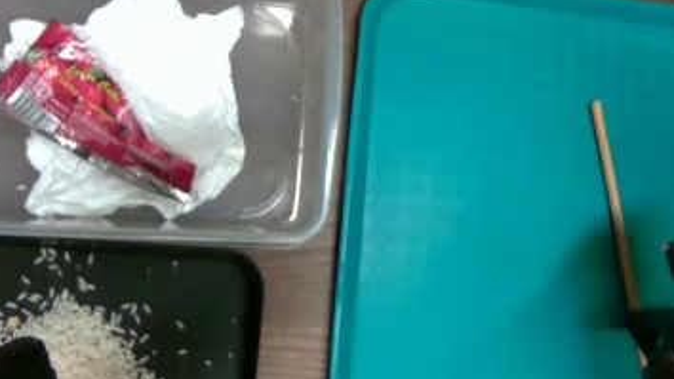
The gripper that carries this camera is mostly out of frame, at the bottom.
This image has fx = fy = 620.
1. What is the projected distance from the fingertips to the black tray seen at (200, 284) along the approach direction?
Looks like 27.0 cm.
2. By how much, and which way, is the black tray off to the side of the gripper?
Maybe 10.3 cm to the left.
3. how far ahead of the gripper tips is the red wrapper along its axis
That'd be 28.5 cm.
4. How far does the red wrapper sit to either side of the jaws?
Close to 18.1 cm to the left.
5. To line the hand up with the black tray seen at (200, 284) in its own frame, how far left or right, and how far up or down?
Go 10.3 cm to the left and 19.4 cm down.
